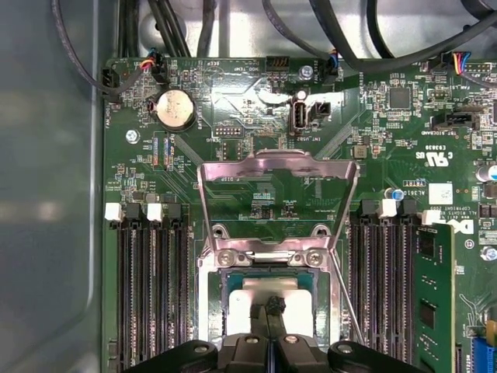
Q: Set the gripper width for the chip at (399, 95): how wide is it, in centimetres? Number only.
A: 1.2
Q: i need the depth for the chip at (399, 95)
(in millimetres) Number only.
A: 170
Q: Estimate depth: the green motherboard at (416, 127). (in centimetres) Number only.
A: 17.0
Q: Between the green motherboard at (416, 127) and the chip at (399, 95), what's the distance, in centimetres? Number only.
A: 2.1
